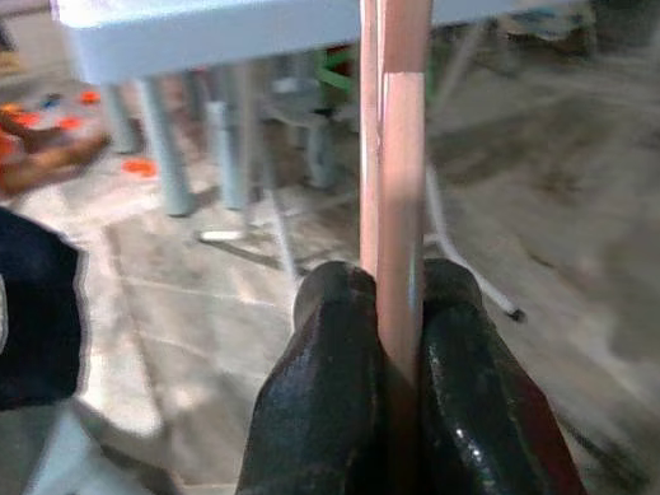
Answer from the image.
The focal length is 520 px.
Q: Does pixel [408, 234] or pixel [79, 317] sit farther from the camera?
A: pixel [79, 317]
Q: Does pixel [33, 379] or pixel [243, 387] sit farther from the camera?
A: pixel [243, 387]
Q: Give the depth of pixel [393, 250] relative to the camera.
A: about 2.7 inches
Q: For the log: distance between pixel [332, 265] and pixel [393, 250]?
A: about 0.6 inches
